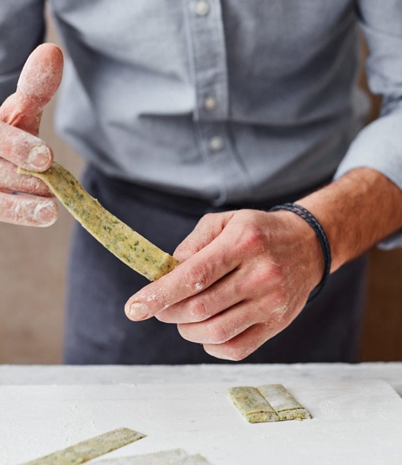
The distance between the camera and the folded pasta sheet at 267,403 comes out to 74 cm.
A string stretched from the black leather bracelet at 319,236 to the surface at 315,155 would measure 20 cm.
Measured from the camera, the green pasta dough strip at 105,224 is 71 cm away.
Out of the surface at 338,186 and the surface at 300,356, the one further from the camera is the surface at 300,356.
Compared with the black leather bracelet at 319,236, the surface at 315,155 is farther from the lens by 19 cm.
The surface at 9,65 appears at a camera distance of 85 cm.
